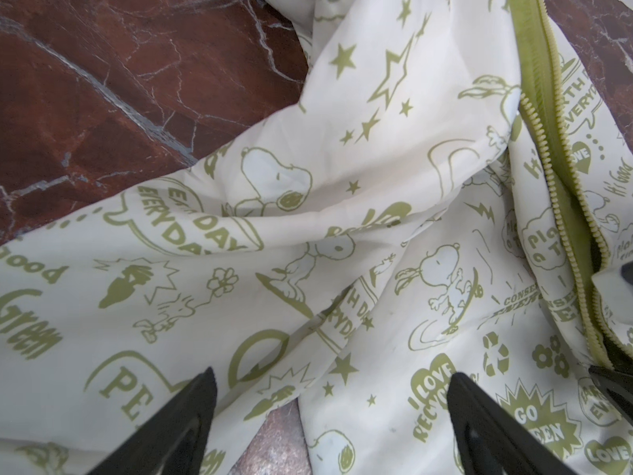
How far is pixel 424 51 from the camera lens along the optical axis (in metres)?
0.107

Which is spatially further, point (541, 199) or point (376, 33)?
point (541, 199)

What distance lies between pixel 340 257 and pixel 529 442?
0.089 meters

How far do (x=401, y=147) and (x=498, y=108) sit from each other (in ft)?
0.147

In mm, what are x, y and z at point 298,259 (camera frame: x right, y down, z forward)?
(-8, 10, 133)

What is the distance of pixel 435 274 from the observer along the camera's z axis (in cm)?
16.4

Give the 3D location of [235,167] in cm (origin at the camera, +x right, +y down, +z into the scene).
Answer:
(-3.5, -2.9, 11.8)

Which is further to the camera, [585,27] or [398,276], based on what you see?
[585,27]

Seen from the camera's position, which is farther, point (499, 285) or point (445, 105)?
point (499, 285)

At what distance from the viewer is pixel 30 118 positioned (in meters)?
0.159

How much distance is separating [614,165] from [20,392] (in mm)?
378

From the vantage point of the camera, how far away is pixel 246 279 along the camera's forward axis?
130mm

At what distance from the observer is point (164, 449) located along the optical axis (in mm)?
71

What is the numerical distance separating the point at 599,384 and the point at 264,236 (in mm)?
243

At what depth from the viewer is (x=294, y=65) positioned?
0.675 ft

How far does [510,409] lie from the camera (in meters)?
0.177

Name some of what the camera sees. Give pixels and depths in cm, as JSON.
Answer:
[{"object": "open zipper", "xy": [552, 185], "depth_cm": 16.5}]

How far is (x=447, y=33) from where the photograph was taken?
111mm
